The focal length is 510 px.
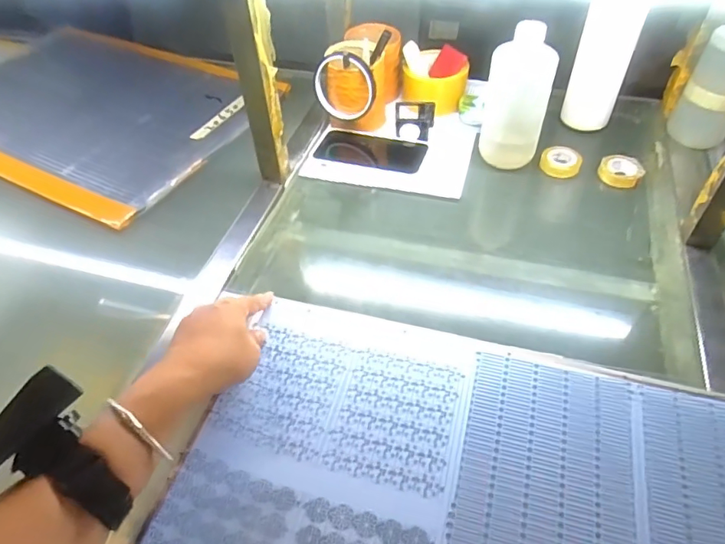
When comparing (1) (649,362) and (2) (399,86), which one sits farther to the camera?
(2) (399,86)

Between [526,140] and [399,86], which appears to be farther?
[399,86]

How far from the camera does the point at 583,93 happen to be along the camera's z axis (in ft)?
2.274

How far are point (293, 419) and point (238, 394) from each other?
0.177ft

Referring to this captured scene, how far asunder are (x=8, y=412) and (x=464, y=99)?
25.62 inches

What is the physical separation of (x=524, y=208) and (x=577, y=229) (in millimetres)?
67

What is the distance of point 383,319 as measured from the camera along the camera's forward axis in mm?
516

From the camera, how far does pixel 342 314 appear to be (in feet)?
1.714

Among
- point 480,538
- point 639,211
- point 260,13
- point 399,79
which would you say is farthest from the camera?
point 399,79

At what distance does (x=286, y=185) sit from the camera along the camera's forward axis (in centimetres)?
66.8

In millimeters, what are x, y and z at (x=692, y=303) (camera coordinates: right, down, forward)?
(332, 32, 517)

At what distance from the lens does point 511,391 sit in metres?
0.455

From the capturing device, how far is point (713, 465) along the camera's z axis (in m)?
0.399

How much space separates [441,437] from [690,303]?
0.966 ft

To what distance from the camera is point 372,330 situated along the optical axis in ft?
1.662

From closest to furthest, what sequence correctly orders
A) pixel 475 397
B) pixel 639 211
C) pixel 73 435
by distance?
pixel 73 435
pixel 475 397
pixel 639 211

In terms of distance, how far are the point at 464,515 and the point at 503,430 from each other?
0.257ft

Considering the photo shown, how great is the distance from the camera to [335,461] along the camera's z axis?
0.421 meters

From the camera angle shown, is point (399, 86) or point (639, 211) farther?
point (399, 86)

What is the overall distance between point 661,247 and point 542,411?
25.9 centimetres

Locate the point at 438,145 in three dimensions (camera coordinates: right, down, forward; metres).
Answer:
(0.103, -0.172, 0.695)

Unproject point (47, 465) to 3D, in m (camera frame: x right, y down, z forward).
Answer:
(-0.188, 0.115, 0.306)

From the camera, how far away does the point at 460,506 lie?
1.288 feet
